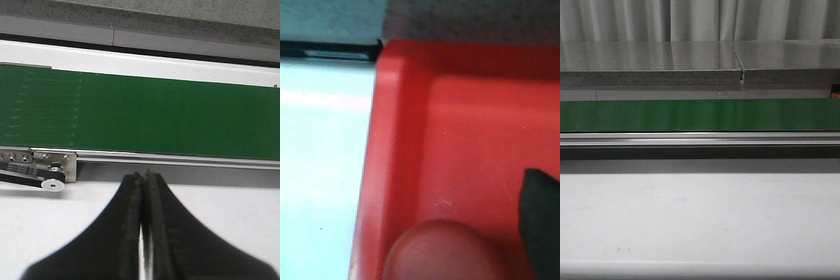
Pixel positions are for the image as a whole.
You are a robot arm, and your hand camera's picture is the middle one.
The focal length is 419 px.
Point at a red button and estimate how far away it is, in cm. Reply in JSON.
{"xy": [446, 266], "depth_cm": 13.0}
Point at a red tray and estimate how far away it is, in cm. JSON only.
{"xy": [506, 111], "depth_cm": 21.9}
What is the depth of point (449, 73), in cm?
22.7
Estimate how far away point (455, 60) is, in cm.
21.1
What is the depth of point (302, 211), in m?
0.222
